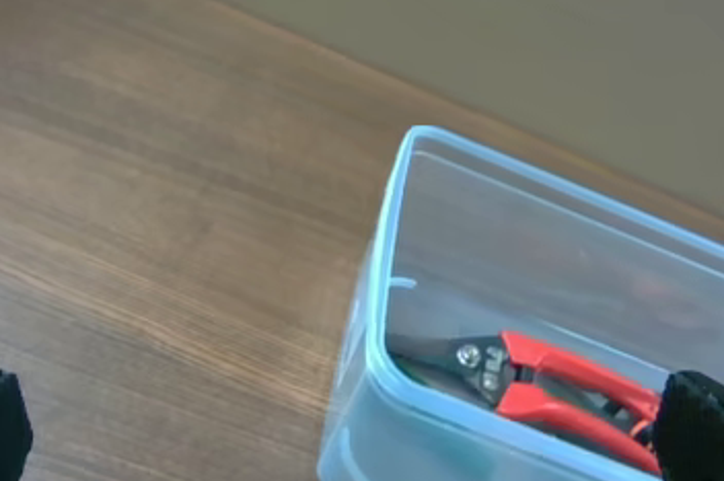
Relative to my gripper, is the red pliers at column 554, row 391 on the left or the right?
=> right
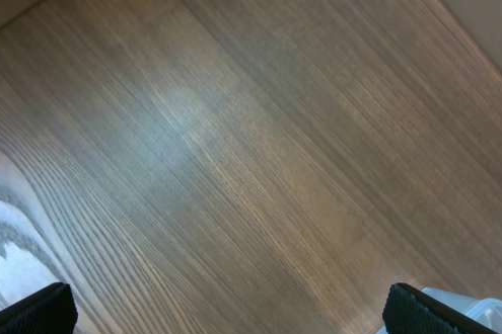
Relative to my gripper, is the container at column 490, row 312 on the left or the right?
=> right
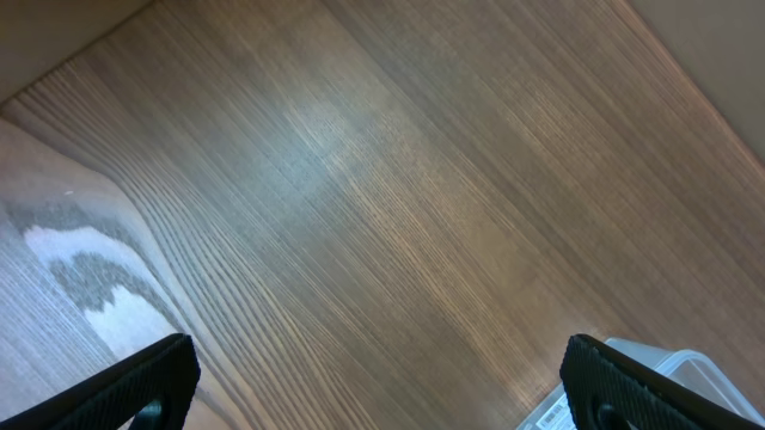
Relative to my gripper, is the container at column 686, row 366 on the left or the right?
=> right
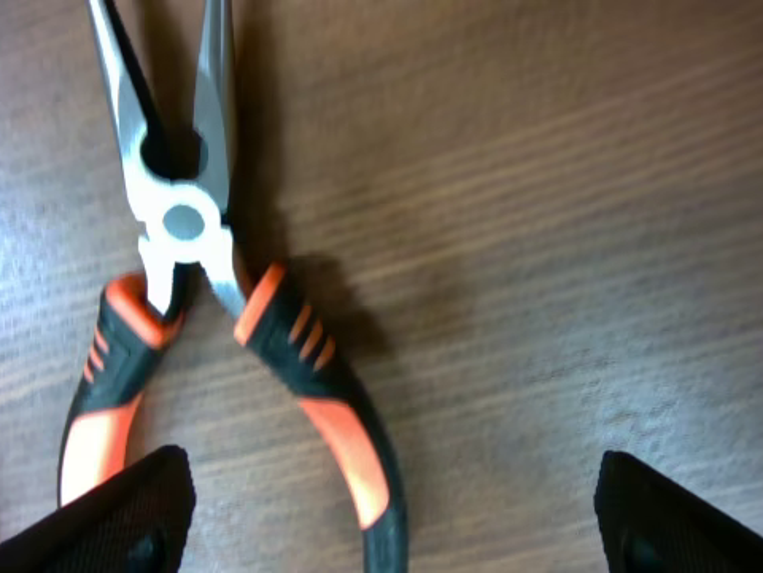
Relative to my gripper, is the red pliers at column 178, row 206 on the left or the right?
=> left
